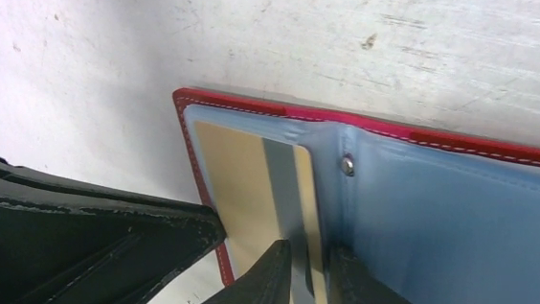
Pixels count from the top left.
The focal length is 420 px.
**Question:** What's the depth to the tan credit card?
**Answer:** 14.5 centimeters

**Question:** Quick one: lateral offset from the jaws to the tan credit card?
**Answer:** left 1.8 centimeters

